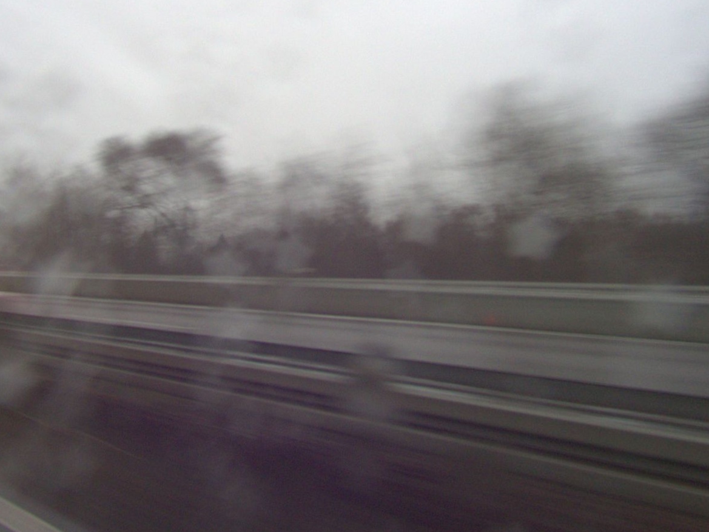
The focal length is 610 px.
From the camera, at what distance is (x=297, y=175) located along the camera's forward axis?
29.8 meters

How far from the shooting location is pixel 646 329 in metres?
2.82

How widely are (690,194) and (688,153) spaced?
4.16ft

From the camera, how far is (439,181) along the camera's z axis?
86.6ft

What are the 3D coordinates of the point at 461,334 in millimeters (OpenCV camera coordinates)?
(562, 358, 3403)

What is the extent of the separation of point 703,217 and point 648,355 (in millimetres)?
17096

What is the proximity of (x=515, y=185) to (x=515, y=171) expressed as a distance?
2.03 metres

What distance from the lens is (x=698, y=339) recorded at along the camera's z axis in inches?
108

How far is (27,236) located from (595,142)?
1322 inches

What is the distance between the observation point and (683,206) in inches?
700

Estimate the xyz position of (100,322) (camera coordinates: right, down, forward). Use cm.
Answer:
(-575, 125, 1311)

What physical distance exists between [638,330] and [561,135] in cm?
2038

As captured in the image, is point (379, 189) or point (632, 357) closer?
point (632, 357)

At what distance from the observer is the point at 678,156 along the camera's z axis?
19452 millimetres

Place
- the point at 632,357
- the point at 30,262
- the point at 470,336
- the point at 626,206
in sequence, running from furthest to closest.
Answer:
the point at 30,262 > the point at 626,206 > the point at 470,336 > the point at 632,357

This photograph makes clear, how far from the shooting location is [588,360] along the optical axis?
2.97 m

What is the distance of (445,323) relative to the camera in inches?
133

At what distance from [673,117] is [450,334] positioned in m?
17.3

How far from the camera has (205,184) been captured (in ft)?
102

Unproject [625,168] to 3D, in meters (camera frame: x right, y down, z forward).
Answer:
(9.10, -3.26, 22.14)

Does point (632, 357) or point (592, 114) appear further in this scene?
point (592, 114)

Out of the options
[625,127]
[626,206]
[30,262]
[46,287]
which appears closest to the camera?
[46,287]

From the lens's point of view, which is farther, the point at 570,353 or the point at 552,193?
the point at 552,193
